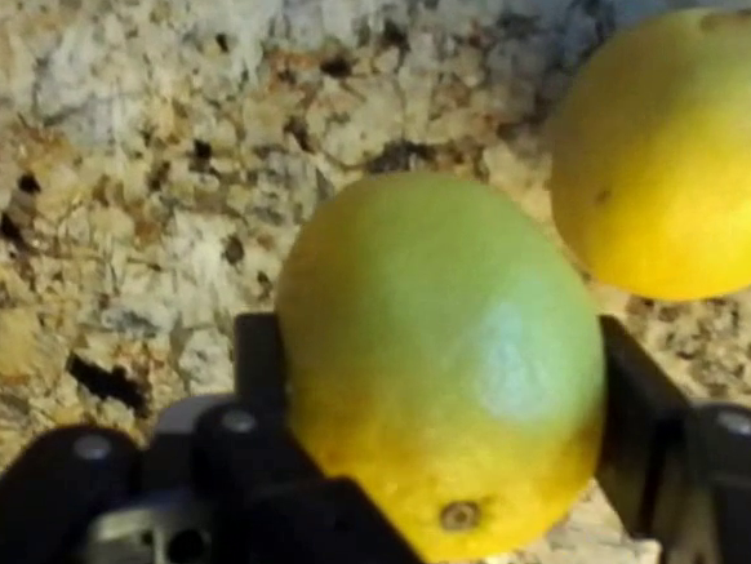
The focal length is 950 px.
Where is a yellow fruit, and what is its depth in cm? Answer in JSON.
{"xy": [434, 302], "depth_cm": 14.1}
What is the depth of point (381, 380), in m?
0.139
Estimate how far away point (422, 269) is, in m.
0.144
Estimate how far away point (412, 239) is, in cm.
14.9
